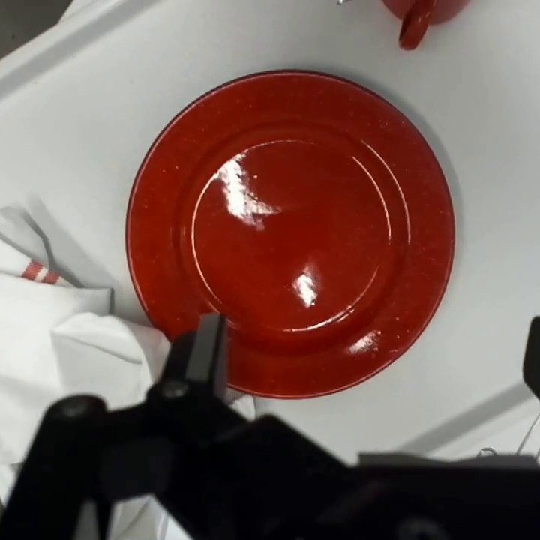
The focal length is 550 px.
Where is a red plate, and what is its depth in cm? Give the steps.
Location: (291, 211)
Edge pixels: (164, 130), (421, 331)
Span in pixels = sqrt((421 - 164)**2 + (331 - 130)**2) = 326 px
Real span ~ 25.5 cm
Depth = focal length * real span / span in pixels = 550 * 25.5 / 326 = 43.0 cm
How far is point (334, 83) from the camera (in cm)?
41.6
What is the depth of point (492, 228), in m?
0.45
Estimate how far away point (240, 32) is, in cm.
43.2
